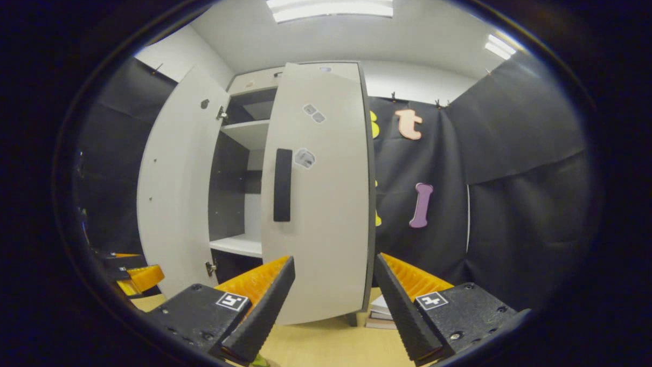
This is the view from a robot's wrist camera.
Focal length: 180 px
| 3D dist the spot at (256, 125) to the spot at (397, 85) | 122.3 centimetres |
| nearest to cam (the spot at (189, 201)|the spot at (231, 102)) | The spot at (189, 201) |
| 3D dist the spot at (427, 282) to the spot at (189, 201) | 57.0 centimetres |
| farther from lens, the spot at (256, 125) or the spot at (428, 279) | The spot at (256, 125) |
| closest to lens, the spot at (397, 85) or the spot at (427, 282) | The spot at (427, 282) |
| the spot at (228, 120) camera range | 55.6 centimetres |
